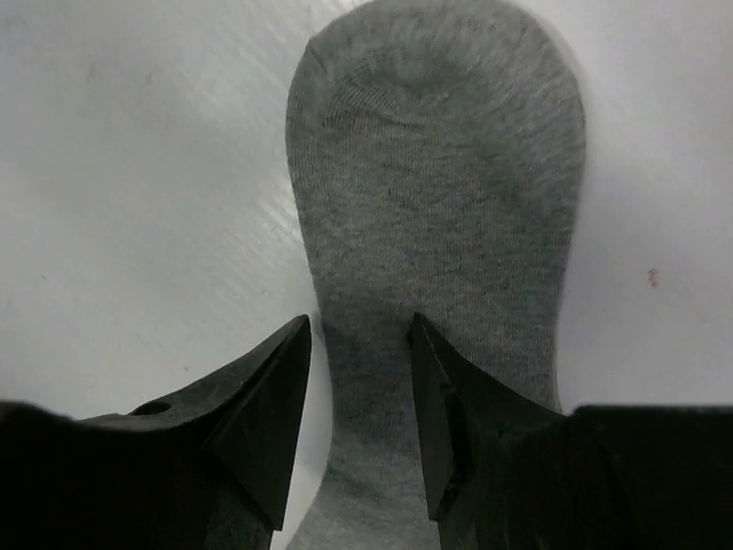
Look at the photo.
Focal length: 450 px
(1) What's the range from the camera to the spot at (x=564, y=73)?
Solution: 4.7 in.
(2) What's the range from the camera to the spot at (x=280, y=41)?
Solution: 5.1 in.
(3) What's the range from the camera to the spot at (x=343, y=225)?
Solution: 5.6 in.
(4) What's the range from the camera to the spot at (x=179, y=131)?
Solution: 5.6 in.
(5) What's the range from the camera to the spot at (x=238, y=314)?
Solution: 6.2 in.
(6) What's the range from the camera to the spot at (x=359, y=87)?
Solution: 4.9 in.
